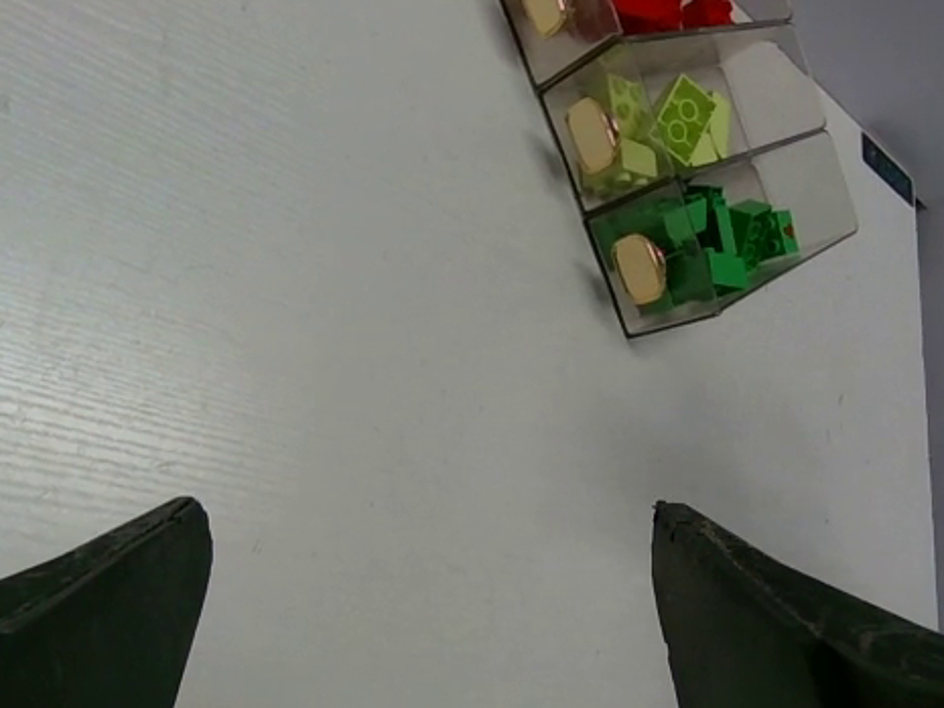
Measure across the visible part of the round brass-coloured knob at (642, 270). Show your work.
True size ~ 3.9 cm
Endpoints: (629, 237), (655, 301)
Size in the image = sqrt((655 - 629)**2 + (301 - 237)**2) = 69 px
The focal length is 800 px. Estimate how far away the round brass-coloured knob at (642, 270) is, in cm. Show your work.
Depth = focal length * true size / size in the image = 800 * 3.9 / 69 = 45.2 cm
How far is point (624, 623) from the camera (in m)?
0.451
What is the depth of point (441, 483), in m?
0.387
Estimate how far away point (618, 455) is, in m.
0.469
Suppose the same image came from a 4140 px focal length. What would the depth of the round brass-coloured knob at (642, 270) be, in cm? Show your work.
Depth = focal length * true size / size in the image = 4140 * 3.9 / 69 = 234.0 cm
